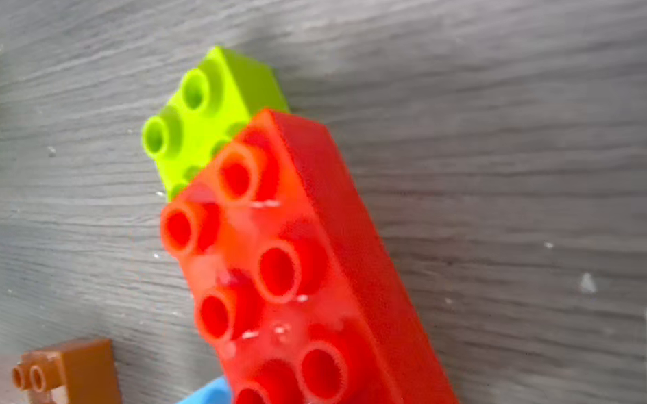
Of the two, the spot at <112, 313> and the spot at <460, 27>, which is closest to the camera? Use a full sentence.
The spot at <112, 313> and the spot at <460, 27> differ in depth, and the closer of them is the spot at <460, 27>.
Find the distance between the spot at <428, 220> and the camera. [cm] Tell me briefly.
The camera depth at the spot at <428, 220> is 10.2cm.
Distance of the spot at <401, 4> relative to the spot at <428, 220>, in cm? Use a full sentence.
distance from the spot at <428, 220> to the spot at <401, 4> is roughly 4.3cm
